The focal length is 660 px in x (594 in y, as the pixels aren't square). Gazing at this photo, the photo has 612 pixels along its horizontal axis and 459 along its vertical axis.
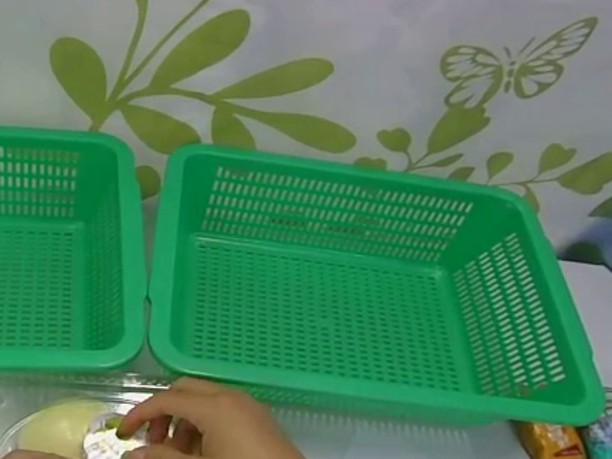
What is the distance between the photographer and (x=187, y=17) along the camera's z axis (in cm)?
52.9

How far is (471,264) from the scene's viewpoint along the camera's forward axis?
72.1cm

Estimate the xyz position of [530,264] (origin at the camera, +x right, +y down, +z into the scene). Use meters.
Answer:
(0.192, 0.037, 0.654)

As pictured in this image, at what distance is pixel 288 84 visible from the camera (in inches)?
23.43

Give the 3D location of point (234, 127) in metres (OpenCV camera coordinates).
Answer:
(-0.066, -0.103, 0.624)

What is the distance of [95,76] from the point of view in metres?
0.562

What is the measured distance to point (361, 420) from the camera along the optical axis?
1.939ft

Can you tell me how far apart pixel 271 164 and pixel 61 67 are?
216 mm

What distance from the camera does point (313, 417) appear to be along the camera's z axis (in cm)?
58.3

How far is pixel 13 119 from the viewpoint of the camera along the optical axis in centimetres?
57.8

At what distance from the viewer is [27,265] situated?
58.5cm

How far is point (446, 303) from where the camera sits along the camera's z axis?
2.365 ft

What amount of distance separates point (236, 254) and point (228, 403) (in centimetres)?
30.7

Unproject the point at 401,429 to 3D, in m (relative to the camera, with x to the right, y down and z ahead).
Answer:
(0.082, 0.194, 0.600)
